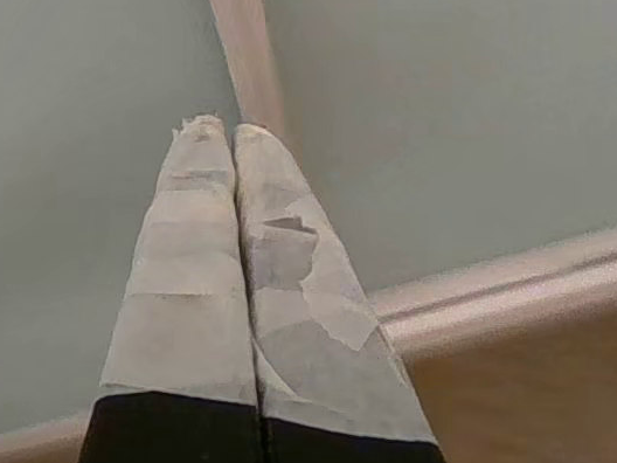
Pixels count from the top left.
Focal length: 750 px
<question>Quick one: depth of the surface at <510, 460>?</question>
<answer>I'd estimate 0.789 m.</answer>
<question>What's the camera's distance to the surface at <581, 377>?</question>
<answer>0.825 m or so.</answer>
<question>Find the distance between the surface at <524, 436> and the camera.</question>
<answer>I'd estimate 0.798 m.</answer>
